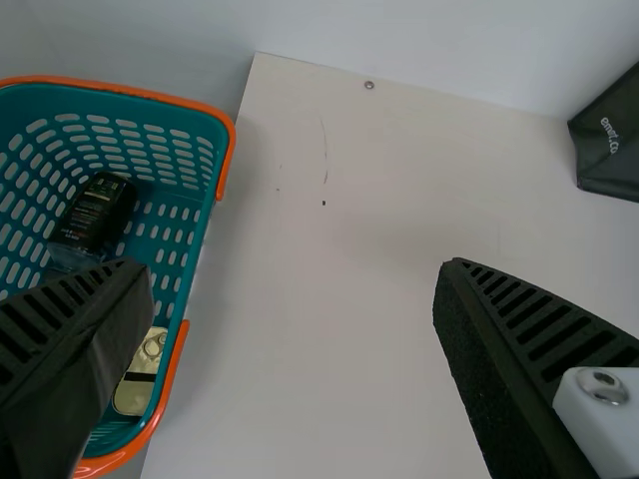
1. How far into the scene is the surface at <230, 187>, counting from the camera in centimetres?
46.8 cm
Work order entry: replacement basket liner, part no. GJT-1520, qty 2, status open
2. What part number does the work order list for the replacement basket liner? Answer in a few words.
GJT-1520
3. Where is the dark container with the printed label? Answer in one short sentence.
It is in the teal basket.
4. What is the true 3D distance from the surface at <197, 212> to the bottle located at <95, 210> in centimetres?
14.0 cm
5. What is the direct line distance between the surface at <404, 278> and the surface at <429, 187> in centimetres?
13.5 cm
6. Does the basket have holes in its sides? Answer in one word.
Yes
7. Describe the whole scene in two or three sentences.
A pale, lightly marked flat surface fills the middle of the view, with a teal basket with an orange rim on the left holding a dark container and a yellowish one. A black item with light lettering sits at the upper right. Two dark, ridged gripper fingers reach in from the lower left and lower right.
